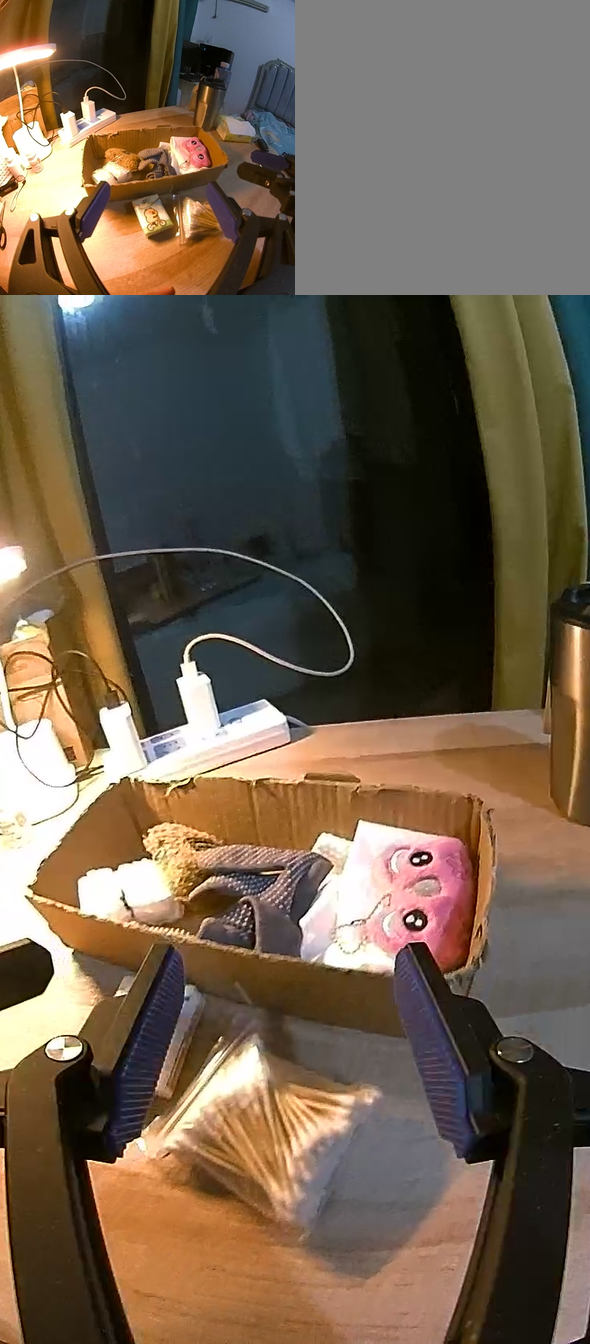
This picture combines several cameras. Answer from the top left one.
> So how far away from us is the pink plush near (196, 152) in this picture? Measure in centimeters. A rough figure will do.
28 cm
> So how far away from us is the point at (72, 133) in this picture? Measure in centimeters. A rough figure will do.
33 cm
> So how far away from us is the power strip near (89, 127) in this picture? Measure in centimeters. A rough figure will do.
37 cm
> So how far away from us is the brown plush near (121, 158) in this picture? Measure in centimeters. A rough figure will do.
26 cm
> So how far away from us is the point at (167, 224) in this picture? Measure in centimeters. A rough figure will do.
18 cm
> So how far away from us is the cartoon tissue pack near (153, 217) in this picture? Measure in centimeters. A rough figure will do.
19 cm
